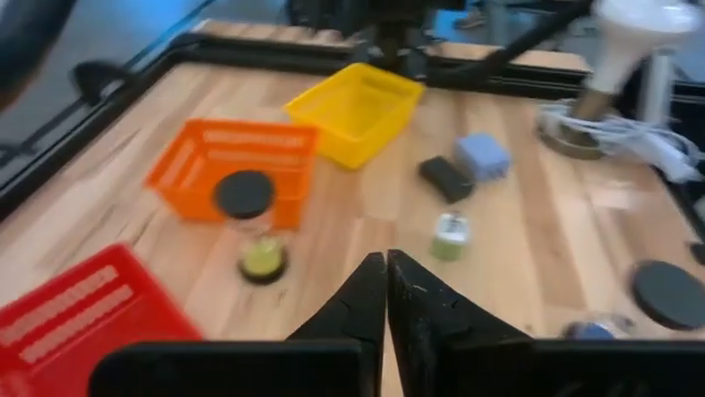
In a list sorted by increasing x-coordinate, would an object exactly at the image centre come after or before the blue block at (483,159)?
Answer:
before
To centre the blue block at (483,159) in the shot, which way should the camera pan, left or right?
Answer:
right
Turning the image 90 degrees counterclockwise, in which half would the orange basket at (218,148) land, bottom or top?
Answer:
bottom
